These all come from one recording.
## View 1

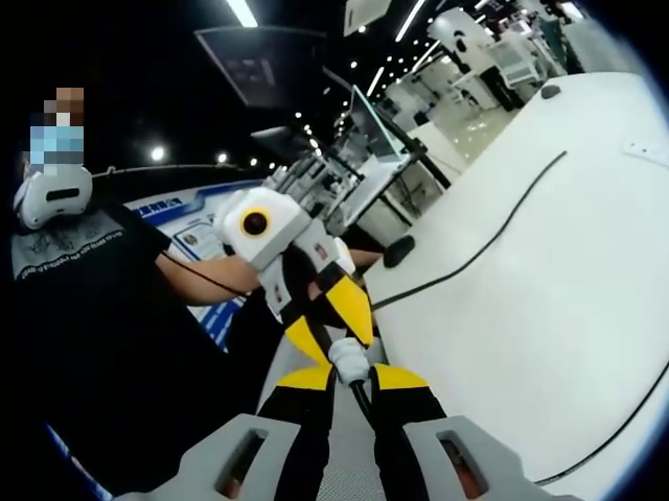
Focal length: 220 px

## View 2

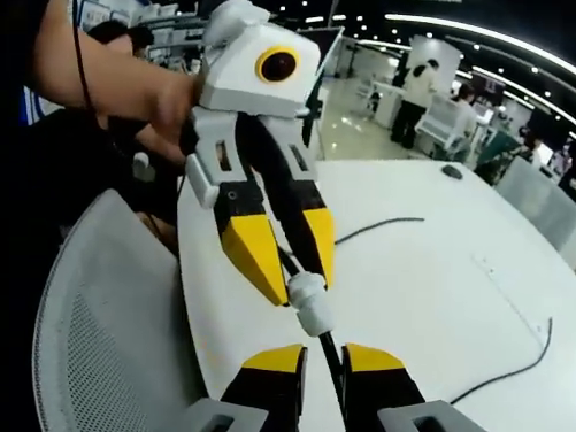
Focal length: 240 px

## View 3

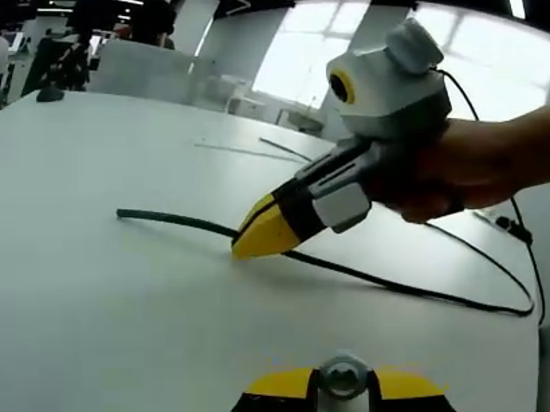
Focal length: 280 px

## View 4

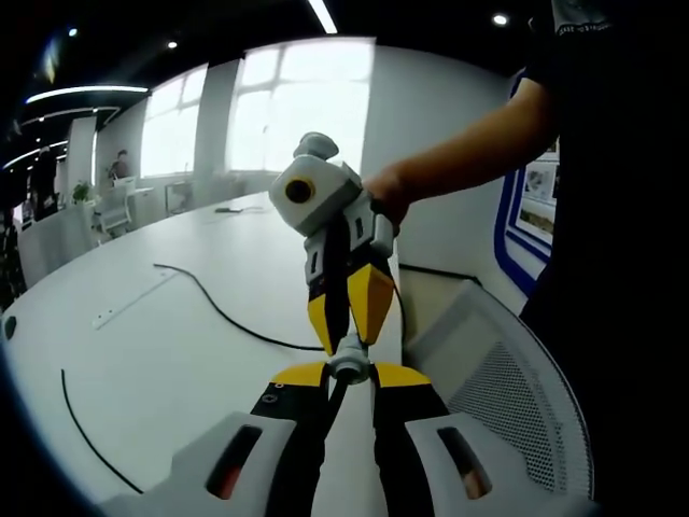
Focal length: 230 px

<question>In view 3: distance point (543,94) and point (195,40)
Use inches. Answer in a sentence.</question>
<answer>A straight line from point (543,94) to point (195,40) would be 256.4 inches long.</answer>
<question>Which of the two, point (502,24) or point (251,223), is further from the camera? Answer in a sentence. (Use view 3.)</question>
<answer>As for point (502,24) and point (251,223), the farther away is point (502,24).</answer>
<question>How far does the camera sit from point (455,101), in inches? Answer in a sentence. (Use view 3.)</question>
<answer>Point (455,101) is at a depth of 86.3 inches.</answer>
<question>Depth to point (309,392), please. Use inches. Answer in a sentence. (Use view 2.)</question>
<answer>Looking through the camera, point (309,392) is about 9.0 inches away.</answer>
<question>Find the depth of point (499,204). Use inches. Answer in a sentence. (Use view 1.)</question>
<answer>The range from the camera to point (499,204) is 13.8 inches.</answer>
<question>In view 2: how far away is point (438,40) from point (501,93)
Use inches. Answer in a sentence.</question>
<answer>The distance from point (501,93) to point (438,40) is 116.6 inches.</answer>
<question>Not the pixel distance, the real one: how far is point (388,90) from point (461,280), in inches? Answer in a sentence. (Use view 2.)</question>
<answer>Point (461,280) lies at a distance from point (388,90) of about 157.6 inches.</answer>
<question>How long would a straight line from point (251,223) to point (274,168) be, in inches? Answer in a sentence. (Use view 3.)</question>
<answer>The segment joining point (251,223) and point (274,168) has a length of 12.1 inches.</answer>
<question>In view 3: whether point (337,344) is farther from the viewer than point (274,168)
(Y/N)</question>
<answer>N</answer>
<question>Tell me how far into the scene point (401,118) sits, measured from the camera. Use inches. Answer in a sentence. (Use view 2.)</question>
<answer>From the lens, point (401,118) is about 121.9 inches away.</answer>
